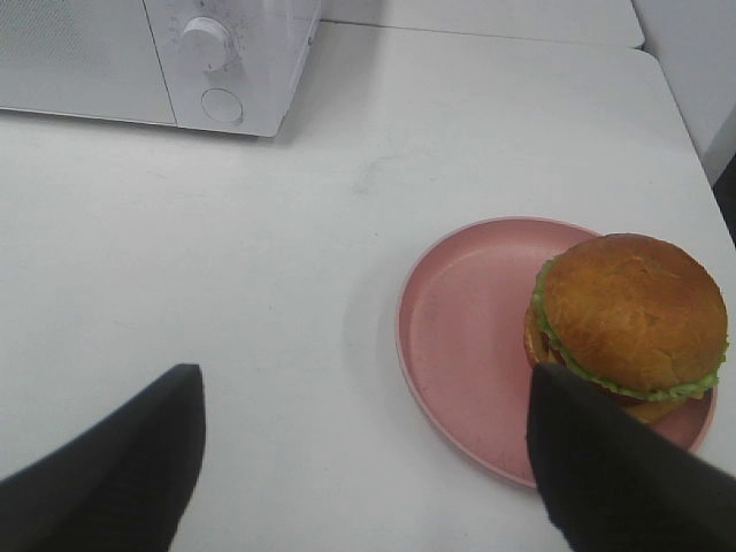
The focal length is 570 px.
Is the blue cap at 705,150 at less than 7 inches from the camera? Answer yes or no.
I can't see the blue cap here.

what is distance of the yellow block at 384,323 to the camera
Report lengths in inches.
There isn't a yellow block in this view.

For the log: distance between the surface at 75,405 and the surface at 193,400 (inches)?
Best guess: 12.1 inches.

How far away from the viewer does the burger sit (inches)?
Depth: 12.1 inches.

